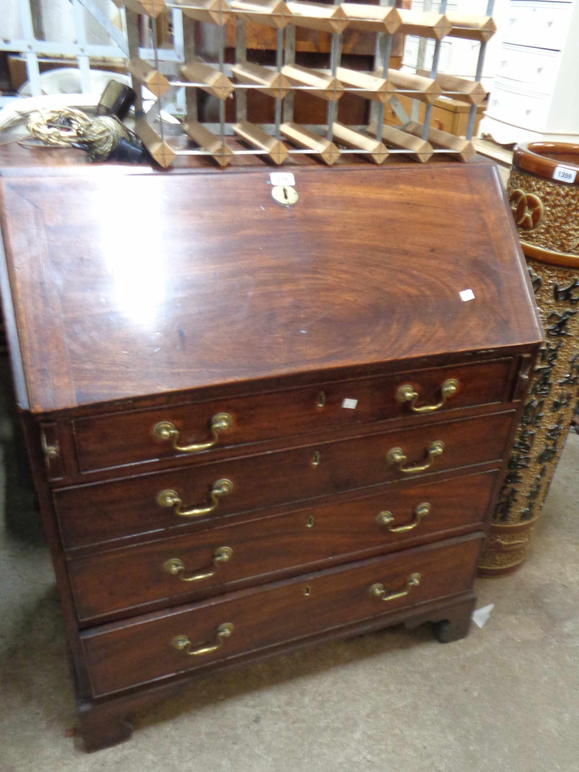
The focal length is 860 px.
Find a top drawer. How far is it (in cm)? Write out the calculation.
Position in the image: (281, 413)
Endpoints: (77, 447), (509, 376)
Size in pixels = √((509 − 77)² + (447 − 376)²) = 438 px
True size ≈ 76.1 cm
Depth = focal length × true size / size in pixels = 860 × 76.1 / 438 = 149.4 cm
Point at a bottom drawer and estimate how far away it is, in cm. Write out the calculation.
Position in the image: (272, 614)
Endpoints: (87, 663), (476, 558)
Size in pixels = √((476 − 87)² + (663 − 558)²) = 403 px
True size ≈ 81.9 cm
Depth = focal length × true size / size in pixels = 860 × 81.9 / 403 = 174.8 cm
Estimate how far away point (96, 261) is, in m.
1.422
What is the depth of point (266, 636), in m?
1.781
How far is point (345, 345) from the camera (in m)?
1.494
